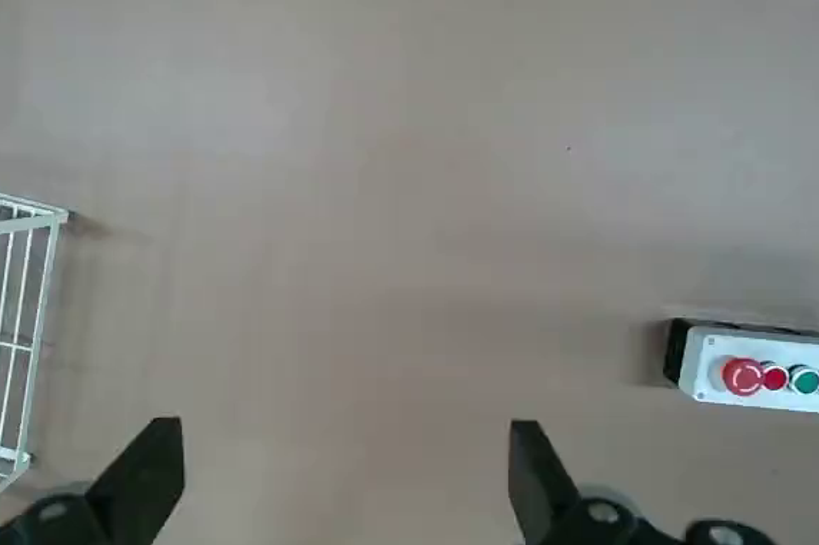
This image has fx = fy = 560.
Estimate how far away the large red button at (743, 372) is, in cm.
56.0
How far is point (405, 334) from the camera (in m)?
0.63
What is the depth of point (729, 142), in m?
0.59
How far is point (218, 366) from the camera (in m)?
0.63
